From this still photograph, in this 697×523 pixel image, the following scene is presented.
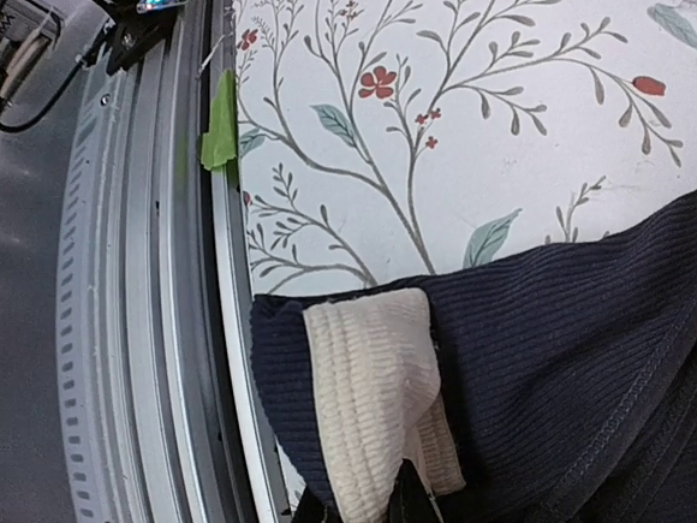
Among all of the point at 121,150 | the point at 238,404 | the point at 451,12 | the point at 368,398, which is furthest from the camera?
the point at 121,150

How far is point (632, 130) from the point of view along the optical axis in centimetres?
9.8

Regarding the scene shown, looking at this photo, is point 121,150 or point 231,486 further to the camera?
point 121,150

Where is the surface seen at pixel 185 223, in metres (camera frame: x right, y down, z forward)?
(-0.078, -0.019, 0.187)

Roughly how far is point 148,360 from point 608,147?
196 millimetres

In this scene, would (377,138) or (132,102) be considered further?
(132,102)

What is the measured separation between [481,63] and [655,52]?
63 mm

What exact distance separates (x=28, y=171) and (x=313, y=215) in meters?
0.373

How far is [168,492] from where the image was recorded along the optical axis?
0.147 meters

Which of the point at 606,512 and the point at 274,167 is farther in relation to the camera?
the point at 274,167

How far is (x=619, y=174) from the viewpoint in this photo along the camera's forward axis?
98 millimetres

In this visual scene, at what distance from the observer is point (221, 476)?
0.153 m

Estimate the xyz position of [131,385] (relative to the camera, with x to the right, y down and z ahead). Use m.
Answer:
(-0.103, 0.058, 0.170)

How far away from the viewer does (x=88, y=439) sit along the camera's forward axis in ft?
0.585

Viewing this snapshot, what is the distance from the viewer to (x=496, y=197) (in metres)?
0.114

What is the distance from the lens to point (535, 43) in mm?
118

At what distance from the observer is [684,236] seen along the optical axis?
0.078 m

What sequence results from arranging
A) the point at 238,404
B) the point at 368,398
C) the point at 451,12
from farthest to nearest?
1. the point at 238,404
2. the point at 451,12
3. the point at 368,398

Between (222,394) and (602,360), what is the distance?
14.9 cm

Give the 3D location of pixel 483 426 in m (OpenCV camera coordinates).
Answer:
(0.033, 0.041, 0.092)

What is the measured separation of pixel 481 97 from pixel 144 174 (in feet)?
0.568

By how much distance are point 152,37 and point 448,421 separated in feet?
0.961

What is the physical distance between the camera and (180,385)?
155mm
